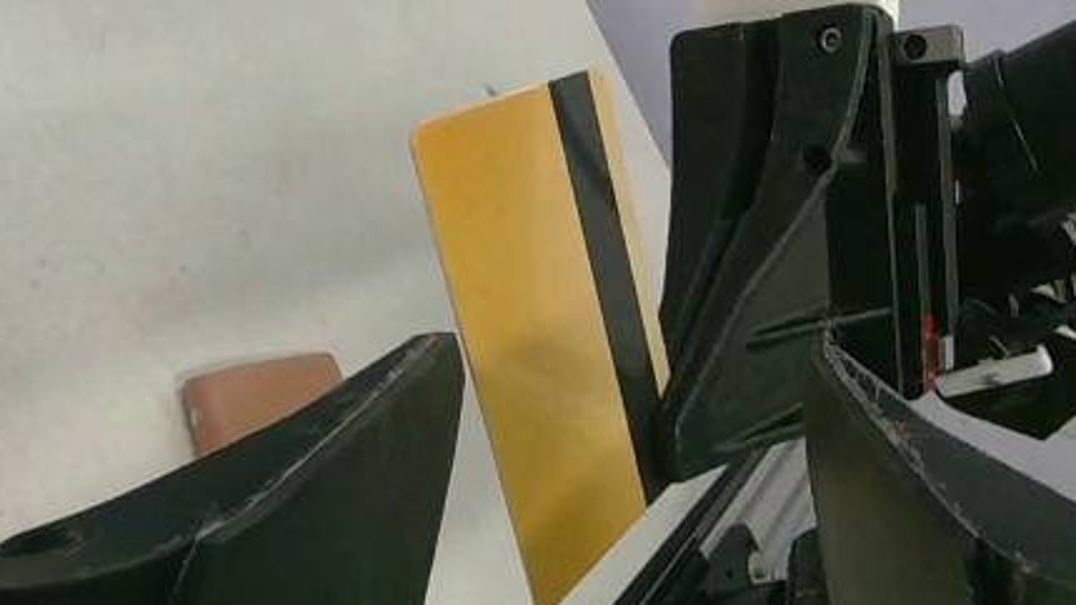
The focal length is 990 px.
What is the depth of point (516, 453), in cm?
16.6
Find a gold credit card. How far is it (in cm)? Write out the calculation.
Location: (524, 171)
Edges: (504, 98), (617, 538)
Apparent span = √((617 − 504)² + (538 − 98)²) = 454 px
True span ≈ 8.5 cm
Depth = focal length × true span ÷ apparent span = 990 × 8.5 ÷ 454 = 18.5 cm
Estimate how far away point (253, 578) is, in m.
0.079
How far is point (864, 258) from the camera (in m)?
0.247
